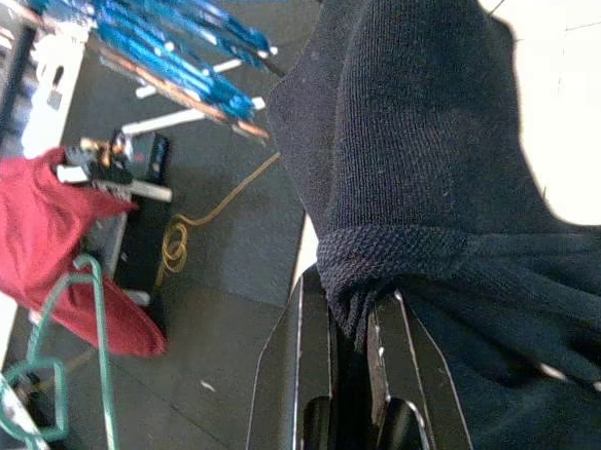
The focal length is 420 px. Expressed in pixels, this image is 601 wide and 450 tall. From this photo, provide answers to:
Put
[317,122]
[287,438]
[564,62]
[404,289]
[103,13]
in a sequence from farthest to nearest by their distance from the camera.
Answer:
[564,62]
[103,13]
[317,122]
[404,289]
[287,438]

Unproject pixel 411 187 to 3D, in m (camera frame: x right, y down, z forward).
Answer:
(0.023, -0.008, 0.087)

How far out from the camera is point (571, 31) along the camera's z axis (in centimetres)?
87.5

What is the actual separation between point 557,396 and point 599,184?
2.839 feet

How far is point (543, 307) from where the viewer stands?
0.095m

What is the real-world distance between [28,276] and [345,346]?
1.624 m

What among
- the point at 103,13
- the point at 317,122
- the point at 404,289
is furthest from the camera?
the point at 103,13

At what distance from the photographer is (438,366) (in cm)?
6.7

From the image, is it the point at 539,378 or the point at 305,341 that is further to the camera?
the point at 539,378

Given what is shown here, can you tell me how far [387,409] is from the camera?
2.53 inches

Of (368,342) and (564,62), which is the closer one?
(368,342)

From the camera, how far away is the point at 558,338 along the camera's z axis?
10.1 centimetres

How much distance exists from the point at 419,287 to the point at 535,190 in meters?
0.066

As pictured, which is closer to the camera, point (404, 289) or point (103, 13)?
point (404, 289)

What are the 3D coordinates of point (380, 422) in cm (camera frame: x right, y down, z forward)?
(1.3, 3.1, 6.6)

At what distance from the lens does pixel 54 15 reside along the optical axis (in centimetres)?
37.2

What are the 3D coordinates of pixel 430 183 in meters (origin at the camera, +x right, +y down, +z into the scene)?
(0.028, -0.009, 0.089)

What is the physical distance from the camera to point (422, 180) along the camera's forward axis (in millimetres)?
88

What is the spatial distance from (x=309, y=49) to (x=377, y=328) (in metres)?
0.095

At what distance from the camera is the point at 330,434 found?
63 mm

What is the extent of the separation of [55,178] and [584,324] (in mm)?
1585

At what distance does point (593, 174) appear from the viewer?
0.797 metres

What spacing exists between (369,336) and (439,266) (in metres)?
0.020
